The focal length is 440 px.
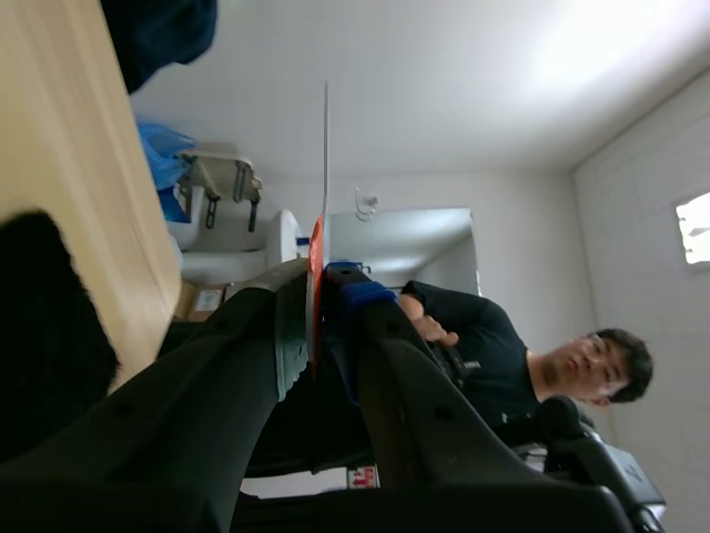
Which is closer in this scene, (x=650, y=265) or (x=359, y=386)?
(x=359, y=386)

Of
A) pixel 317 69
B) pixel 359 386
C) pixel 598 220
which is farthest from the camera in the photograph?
pixel 598 220

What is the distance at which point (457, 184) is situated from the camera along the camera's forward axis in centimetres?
267.4

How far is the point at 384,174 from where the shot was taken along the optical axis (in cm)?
263.6

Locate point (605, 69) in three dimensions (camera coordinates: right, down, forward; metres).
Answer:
(0.962, -0.769, 1.691)

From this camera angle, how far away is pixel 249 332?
88mm

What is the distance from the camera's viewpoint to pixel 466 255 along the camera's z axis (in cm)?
275.5

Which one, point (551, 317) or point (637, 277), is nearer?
point (637, 277)

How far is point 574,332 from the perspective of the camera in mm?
2560

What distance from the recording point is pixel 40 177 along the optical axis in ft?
1.19

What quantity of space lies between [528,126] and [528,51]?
1.878 ft

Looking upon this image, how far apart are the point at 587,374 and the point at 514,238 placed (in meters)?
1.68

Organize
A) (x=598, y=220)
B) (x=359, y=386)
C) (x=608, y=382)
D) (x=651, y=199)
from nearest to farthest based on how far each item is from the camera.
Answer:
(x=359, y=386), (x=608, y=382), (x=651, y=199), (x=598, y=220)

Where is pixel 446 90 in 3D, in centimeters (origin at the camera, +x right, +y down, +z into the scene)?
(35.2, -71.9, 179.1)

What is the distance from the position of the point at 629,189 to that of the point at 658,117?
371mm

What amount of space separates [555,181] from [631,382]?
6.184ft

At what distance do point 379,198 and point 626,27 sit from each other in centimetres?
150.5

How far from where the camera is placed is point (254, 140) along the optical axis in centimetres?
211.6

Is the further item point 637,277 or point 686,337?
point 637,277

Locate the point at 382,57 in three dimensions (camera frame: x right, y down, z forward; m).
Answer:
(0.075, -0.755, 1.575)

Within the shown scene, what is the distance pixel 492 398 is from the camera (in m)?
1.07

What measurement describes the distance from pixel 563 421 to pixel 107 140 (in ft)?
2.85

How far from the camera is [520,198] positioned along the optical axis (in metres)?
2.66
